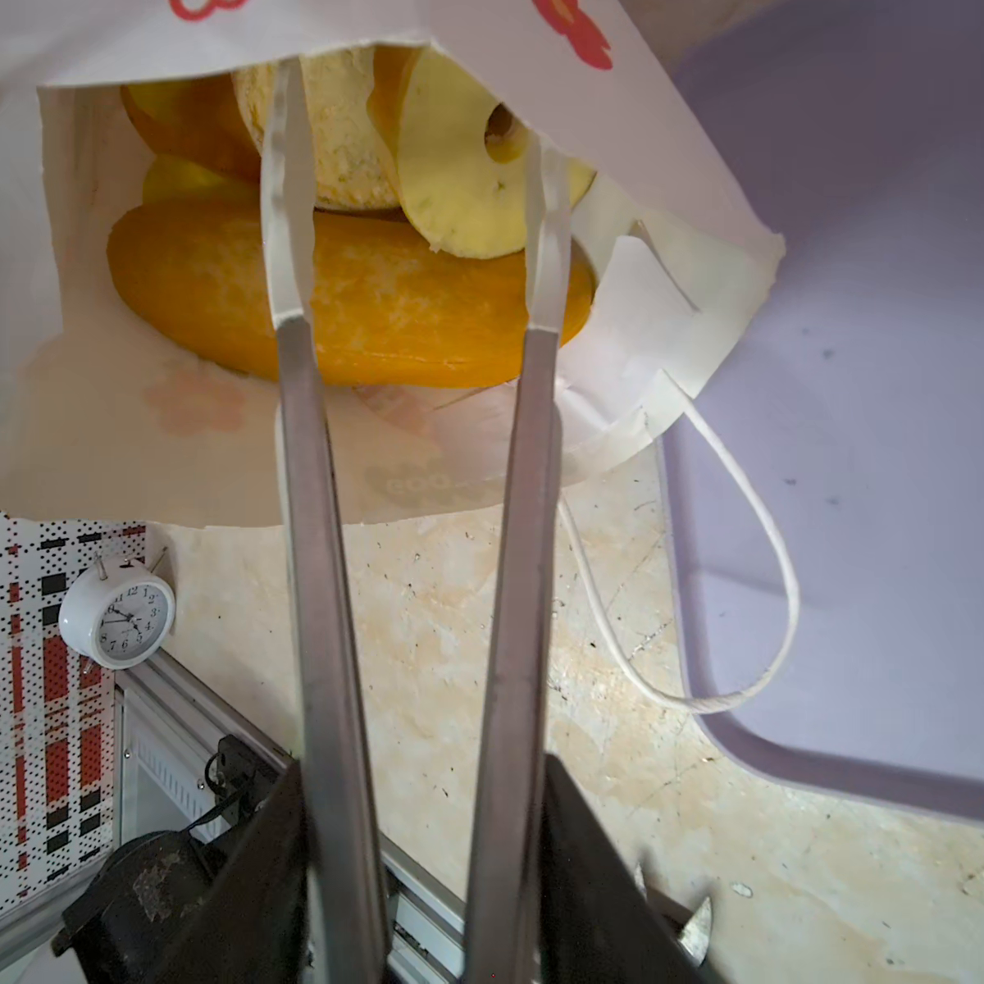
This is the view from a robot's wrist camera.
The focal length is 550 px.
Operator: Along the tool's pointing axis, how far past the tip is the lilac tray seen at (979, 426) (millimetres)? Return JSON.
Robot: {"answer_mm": 104}
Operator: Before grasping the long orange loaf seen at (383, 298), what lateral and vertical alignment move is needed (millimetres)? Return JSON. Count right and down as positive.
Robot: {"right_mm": -9, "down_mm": -50}
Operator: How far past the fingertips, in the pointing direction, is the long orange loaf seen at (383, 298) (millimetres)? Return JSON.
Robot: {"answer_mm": 165}
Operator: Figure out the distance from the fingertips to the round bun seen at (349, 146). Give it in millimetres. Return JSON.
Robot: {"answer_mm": 191}
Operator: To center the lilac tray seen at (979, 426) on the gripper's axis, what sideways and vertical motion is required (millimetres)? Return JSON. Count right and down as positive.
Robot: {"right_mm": 186, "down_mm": -22}
